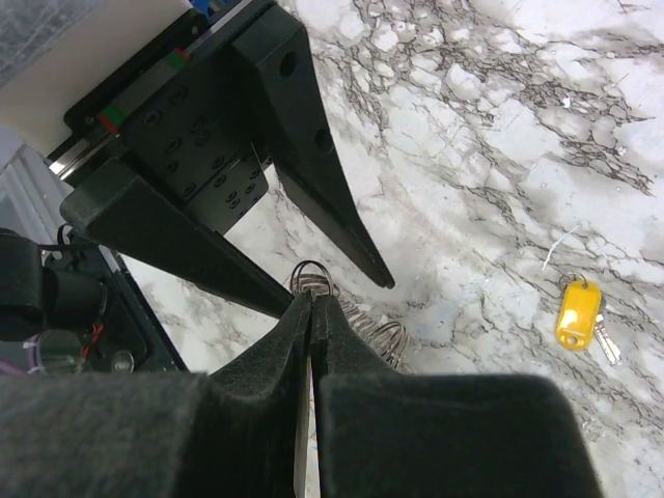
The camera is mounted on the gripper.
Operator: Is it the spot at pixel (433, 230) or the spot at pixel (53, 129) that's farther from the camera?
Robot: The spot at pixel (433, 230).
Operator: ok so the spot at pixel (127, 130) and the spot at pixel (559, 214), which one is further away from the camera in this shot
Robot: The spot at pixel (559, 214).
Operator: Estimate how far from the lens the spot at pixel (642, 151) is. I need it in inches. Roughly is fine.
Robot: Approximately 11 inches.
